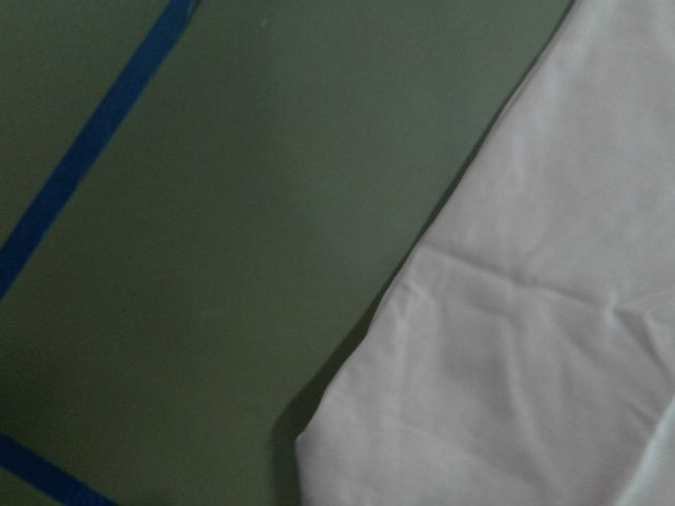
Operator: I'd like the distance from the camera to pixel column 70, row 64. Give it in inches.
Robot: Around 6.8 inches.
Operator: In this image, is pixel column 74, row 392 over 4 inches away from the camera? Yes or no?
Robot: Yes
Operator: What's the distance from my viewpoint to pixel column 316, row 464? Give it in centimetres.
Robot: Looks like 17.1 centimetres.
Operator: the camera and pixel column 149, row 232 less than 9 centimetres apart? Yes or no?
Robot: No
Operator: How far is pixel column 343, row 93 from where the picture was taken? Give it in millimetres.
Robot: Roughly 176 millimetres.
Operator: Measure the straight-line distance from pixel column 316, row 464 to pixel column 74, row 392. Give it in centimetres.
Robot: The distance is about 8.7 centimetres.
